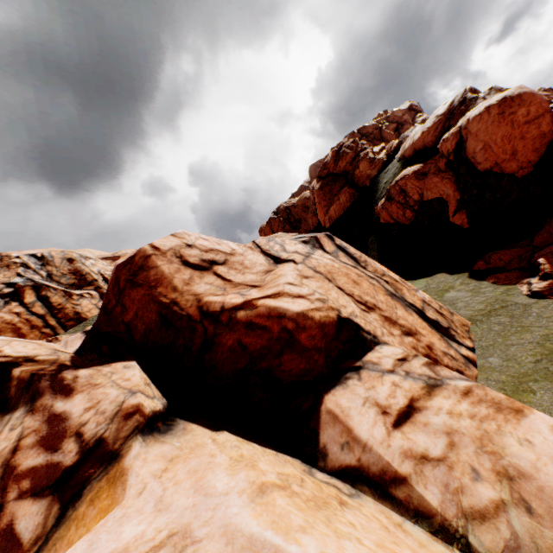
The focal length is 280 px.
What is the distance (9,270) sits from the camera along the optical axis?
38281 mm

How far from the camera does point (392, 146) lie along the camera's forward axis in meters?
34.7

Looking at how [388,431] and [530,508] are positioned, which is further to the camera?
[388,431]

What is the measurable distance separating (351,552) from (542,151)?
75.6 feet

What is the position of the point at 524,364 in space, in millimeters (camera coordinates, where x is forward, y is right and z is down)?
(9109, 8184, 2889)

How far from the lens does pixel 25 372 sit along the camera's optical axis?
5.28m

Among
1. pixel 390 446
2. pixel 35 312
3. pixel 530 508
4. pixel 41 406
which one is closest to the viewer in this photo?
pixel 530 508

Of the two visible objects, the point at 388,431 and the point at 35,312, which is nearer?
the point at 388,431

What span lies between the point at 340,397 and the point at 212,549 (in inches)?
139

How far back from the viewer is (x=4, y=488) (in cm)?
401

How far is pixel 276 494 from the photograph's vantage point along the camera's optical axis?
3.29 metres

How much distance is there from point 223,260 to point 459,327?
1003 centimetres

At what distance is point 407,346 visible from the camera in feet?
26.8

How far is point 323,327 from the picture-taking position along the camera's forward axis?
21.1 feet

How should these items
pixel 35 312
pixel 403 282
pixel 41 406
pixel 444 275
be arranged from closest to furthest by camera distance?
pixel 41 406, pixel 403 282, pixel 444 275, pixel 35 312

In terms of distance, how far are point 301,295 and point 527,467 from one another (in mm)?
4868

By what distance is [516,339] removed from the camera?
1031 centimetres

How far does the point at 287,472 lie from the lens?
4309 millimetres

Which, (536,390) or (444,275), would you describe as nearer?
(536,390)

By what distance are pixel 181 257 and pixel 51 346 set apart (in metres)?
4.14

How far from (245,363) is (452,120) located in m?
27.1

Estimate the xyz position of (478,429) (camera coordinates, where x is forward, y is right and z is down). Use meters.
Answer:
(4.52, 3.29, 2.50)

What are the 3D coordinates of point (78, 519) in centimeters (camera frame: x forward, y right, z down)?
(353, -253, 310)
